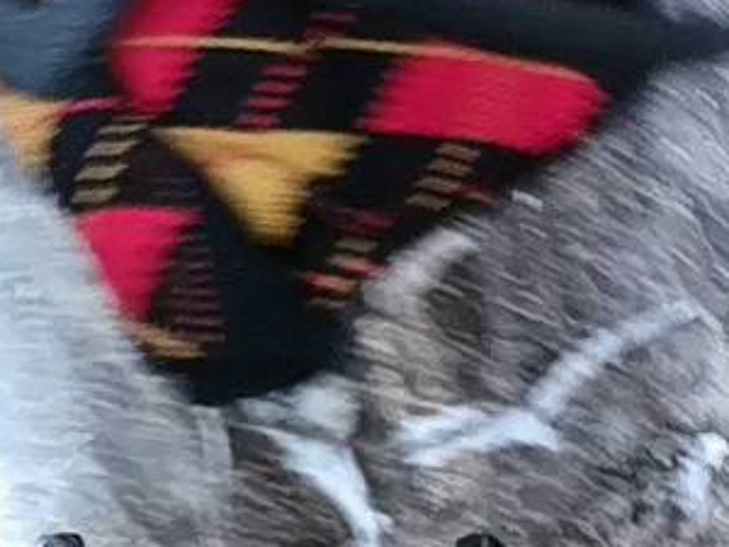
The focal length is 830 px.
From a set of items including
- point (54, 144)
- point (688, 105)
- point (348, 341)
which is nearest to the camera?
point (54, 144)

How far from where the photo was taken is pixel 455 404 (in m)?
0.159

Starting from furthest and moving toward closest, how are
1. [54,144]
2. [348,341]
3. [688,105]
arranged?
[688,105] → [348,341] → [54,144]

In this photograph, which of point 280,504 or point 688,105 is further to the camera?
point 688,105

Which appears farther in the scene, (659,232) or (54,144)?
(659,232)

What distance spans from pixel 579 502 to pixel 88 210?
111 millimetres

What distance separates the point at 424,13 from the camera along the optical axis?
5.78 inches

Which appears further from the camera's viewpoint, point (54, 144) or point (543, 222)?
point (543, 222)

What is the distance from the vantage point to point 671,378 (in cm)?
17.0

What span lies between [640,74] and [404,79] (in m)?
0.052

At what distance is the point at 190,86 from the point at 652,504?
0.413 ft

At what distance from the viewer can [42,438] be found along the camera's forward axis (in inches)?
5.59

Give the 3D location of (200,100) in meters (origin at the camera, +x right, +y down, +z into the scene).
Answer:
(-0.028, -0.030, 0.141)

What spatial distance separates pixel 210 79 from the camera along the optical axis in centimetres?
14.1

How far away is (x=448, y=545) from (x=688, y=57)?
0.384 ft

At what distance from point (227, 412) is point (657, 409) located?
0.090 metres

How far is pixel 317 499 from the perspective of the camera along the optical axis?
5.99 inches

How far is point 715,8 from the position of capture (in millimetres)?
181

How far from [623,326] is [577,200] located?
0.028 m

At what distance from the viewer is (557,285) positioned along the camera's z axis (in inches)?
6.52

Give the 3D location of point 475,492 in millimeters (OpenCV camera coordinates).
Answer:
(22, 42, 159)

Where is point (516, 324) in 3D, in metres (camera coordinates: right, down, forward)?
(0.030, 0.010, 0.163)

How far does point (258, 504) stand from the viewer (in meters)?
0.150
